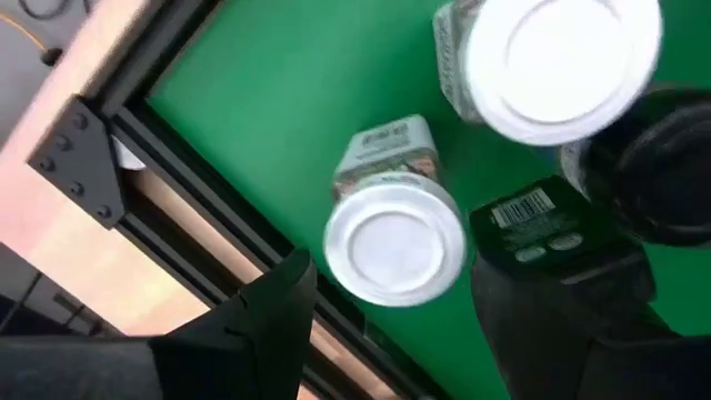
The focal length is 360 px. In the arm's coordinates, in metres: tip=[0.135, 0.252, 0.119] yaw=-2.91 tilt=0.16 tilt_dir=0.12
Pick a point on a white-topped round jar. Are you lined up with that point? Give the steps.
White-topped round jar: at (392, 239)
Where the gripper would land: (396, 239)
Gap right in the image ≈ -0.001 m
Gap up in the image ≈ 0.000 m
Image right, in the arm's axes = (cos(yaw), sin(yaw)) = (cos(-2.91), sin(-2.91)) = (-0.973, -0.230)
Image up, in the arm's axes = (-sin(yaw), cos(yaw)) = (0.230, -0.973)
Move = gap right × image right + gap up × image up = -0.001 × (-0.973, -0.230) + 0.000 × (0.230, -0.973) = (0.001, 0.000) m
Target = tip + move = (0.135, 0.252) + (0.001, 0.000) = (0.136, 0.252) m
Distance to move = √(0.001² + 0.000²) = 0.001 m
Lined up (within 0.02 m)? 0.001 < 0.02, so yes
